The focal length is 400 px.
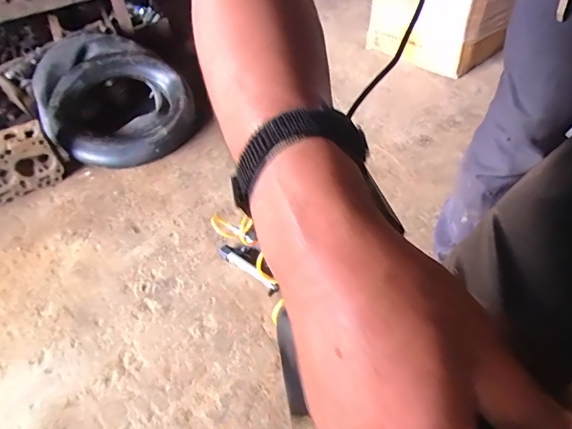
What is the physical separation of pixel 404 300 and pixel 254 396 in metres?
0.76

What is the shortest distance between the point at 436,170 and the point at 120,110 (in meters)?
1.09

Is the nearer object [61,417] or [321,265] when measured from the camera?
[321,265]

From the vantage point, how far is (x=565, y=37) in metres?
0.48

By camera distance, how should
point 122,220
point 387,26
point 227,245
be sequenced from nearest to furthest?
1. point 227,245
2. point 122,220
3. point 387,26

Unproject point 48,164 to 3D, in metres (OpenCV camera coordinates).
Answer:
(-0.760, -0.159, 1.266)

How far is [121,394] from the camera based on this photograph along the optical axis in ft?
2.75

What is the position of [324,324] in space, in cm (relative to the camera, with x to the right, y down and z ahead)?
(1.5, 4.4, 15.9)

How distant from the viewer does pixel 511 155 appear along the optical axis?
0.59 meters

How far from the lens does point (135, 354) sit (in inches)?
35.43

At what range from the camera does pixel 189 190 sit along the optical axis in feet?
4.03

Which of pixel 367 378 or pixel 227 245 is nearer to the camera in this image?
pixel 367 378

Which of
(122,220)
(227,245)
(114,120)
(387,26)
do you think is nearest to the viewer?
(227,245)

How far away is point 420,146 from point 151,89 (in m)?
0.97

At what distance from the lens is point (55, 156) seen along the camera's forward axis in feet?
4.12

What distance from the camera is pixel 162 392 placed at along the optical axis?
84.3 centimetres

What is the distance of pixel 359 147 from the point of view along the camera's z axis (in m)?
0.21

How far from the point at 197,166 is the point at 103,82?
44.8 cm

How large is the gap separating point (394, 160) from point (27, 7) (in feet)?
4.83

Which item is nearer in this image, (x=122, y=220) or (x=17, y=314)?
(x=17, y=314)

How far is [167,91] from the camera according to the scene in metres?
1.36

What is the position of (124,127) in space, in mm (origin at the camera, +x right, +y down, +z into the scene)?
(-562, -302, 1376)

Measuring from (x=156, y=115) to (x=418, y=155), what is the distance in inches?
35.94
